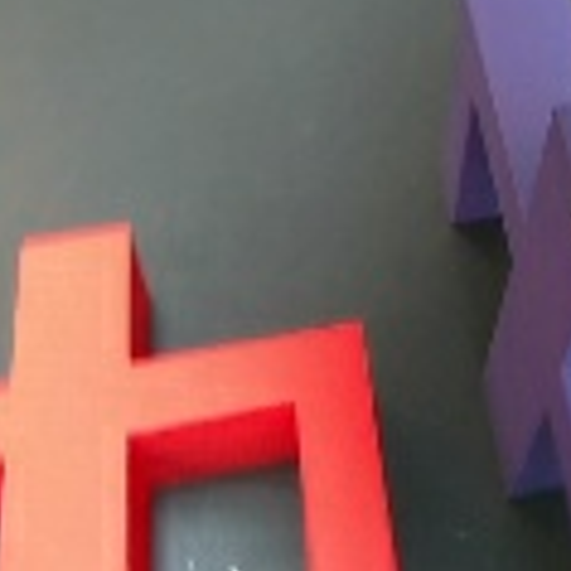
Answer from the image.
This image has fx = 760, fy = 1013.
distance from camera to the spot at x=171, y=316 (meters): 0.250
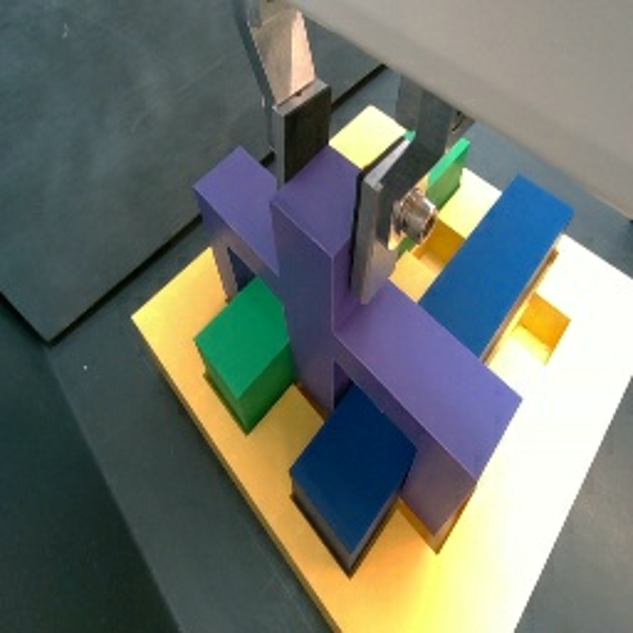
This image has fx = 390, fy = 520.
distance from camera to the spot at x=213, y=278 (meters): 0.252
